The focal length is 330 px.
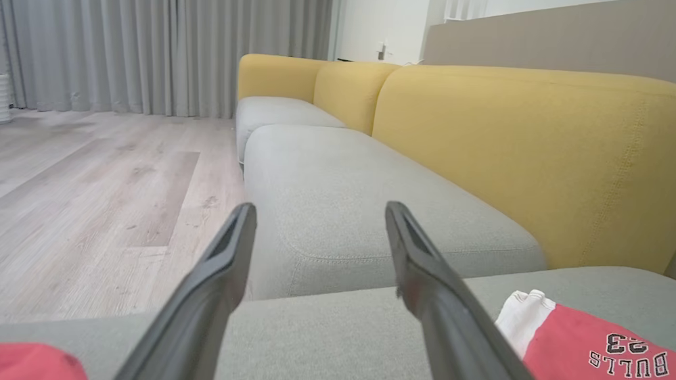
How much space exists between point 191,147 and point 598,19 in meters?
2.149

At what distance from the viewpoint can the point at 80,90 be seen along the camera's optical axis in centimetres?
284.6

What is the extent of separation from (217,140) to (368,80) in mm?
1295

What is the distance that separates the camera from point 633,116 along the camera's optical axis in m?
0.614

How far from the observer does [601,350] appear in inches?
12.52

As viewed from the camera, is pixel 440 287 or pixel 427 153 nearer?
pixel 440 287

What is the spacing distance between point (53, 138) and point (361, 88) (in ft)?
6.659

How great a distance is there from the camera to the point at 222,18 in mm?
3013

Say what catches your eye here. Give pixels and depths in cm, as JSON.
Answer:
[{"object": "yellow backrest", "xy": [549, 159], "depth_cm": 73.9}]

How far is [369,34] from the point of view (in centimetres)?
240.7

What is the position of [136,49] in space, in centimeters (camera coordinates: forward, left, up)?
(288.4, 184.6, 129.6)

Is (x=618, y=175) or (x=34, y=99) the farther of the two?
(x=34, y=99)

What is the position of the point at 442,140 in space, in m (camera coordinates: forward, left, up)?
(1.100, -0.340, 0.160)

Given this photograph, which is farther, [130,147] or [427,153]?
[130,147]

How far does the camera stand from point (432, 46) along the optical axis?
5.567 ft

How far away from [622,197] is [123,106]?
3.608m

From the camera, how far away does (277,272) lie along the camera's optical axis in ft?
1.840

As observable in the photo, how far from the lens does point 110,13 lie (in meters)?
2.731
